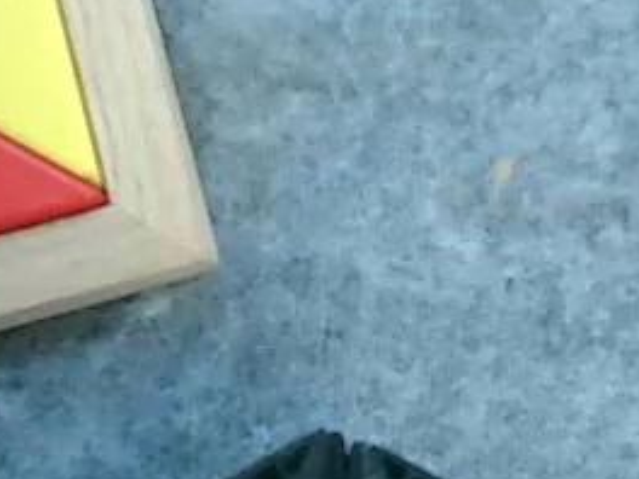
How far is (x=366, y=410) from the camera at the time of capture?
137 mm

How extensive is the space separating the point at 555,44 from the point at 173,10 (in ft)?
0.17

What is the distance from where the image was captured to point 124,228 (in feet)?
0.44

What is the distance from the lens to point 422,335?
0.14 meters

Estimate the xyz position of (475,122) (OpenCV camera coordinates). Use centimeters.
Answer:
(2.0, -1.5, 14.2)

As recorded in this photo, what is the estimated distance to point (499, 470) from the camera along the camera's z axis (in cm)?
13.5

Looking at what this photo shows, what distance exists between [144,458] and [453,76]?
0.06 metres

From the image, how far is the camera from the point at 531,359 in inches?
5.39

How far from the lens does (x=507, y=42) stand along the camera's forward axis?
0.14 metres

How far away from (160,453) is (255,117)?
4.5 centimetres

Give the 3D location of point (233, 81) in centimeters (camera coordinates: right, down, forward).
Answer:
(-1.1, -2.1, 14.5)

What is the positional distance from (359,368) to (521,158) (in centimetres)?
3.4

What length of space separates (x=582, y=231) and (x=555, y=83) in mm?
20

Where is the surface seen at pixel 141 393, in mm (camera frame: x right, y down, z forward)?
(-22, 19, 140)

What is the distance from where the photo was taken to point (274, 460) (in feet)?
0.39

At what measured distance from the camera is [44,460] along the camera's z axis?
139 mm

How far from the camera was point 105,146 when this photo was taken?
13.7cm
